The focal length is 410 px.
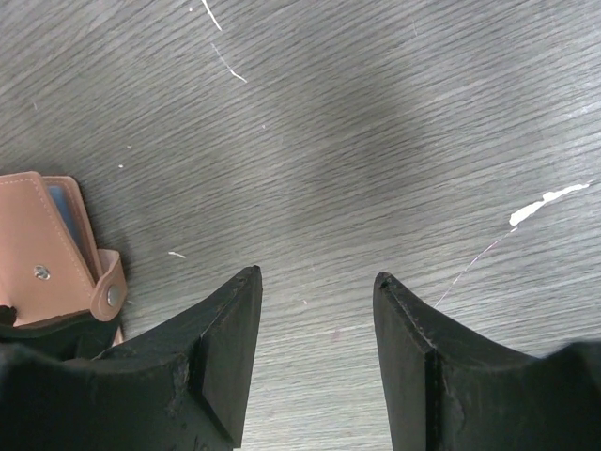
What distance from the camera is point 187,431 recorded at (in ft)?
0.232

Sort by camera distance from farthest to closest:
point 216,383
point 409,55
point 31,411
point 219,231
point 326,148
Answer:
point 219,231 → point 326,148 → point 409,55 → point 216,383 → point 31,411

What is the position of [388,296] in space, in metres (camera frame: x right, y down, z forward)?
(0.025, 0.020, 0.112)

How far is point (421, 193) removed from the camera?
0.161 m

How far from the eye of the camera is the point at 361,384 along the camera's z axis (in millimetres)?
205

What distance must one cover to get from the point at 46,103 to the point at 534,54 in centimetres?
21.3

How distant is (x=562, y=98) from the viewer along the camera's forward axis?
0.134 metres

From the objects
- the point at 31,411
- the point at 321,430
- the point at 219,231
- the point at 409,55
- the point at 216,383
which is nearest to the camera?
the point at 31,411

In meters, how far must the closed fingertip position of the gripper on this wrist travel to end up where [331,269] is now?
0.038

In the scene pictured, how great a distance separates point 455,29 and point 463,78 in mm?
16

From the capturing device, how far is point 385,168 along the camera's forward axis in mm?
162

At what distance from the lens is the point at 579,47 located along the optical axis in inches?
5.01

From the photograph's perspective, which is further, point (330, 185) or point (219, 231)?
point (219, 231)

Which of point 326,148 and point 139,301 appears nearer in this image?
point 326,148

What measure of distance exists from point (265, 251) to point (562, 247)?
125mm

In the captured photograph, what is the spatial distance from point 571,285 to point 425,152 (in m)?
0.079

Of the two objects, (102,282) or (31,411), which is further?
(102,282)

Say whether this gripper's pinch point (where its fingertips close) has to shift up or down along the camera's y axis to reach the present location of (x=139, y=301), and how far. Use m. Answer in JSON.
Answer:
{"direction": "down", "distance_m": 0.022}

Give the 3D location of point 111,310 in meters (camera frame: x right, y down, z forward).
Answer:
(-0.099, 0.045, 0.217)

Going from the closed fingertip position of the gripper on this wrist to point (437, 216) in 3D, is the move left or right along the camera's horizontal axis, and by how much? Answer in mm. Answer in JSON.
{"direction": "right", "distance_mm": 50}

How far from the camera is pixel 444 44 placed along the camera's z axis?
14.0 centimetres

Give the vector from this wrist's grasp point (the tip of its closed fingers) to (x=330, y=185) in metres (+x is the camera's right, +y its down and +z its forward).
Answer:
(0.007, -0.037, 0.023)

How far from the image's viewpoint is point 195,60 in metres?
0.170

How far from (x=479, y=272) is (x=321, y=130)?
88mm

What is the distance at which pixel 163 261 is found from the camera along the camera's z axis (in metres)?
0.215

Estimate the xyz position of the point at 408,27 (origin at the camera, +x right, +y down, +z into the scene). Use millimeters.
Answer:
(38, -70, 141)

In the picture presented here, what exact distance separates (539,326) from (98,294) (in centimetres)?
20.6
